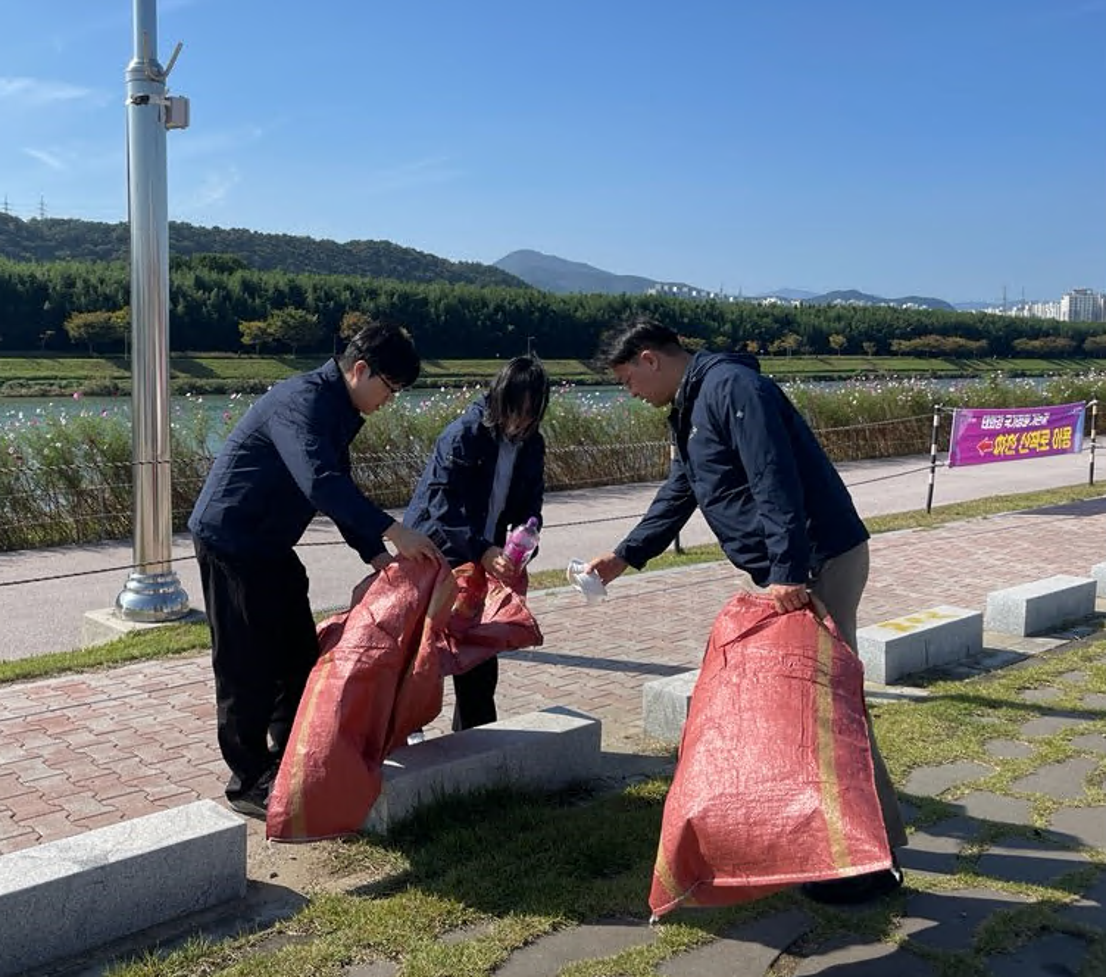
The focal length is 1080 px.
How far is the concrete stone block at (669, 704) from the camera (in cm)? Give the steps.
Opposite edges: (692, 670), (672, 746)
True size ≈ 35.8 cm
Apparent size = √((692 - 672)² + (746 - 670)²) = 79 px
Depth = focal length × true size / apparent size = 1080 × 35.8 / 79 = 489.4 cm
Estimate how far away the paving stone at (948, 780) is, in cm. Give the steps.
Opposite edges: (903, 786), (993, 770)
True size ≈ 37.4 cm
Apparent size = √((993 - 903)² + (786 - 770)²) = 91 px
Depth = focal length × true size / apparent size = 1080 × 37.4 / 91 = 443.9 cm
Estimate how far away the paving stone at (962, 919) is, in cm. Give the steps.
Opposite edges: (906, 905), (1027, 905)
True size ≈ 36.3 cm
Apparent size = 1027 - 906 = 121 px
Depth = focal length × true size / apparent size = 1080 × 36.3 / 121 = 324.0 cm
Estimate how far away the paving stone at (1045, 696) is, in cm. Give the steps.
Opposite edges: (1023, 699), (1063, 692)
True size ≈ 20.5 cm
Apparent size = √((1063 - 1023)² + (699 - 692)²) = 41 px
Depth = focal length × true size / apparent size = 1080 × 20.5 / 41 = 540.0 cm
